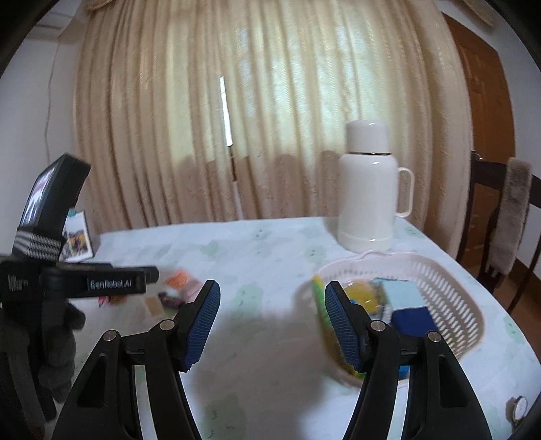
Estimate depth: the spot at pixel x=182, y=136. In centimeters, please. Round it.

86 centimeters.

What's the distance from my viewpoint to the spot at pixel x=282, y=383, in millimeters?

Maybe 163 millimeters.

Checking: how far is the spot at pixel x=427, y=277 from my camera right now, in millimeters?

Around 200 millimeters.

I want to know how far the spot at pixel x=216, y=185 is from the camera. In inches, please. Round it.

Maybe 36 inches.

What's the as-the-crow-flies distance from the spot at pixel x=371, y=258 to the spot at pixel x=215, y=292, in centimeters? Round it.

19 centimeters or so.

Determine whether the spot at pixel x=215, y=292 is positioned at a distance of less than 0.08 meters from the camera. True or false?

False

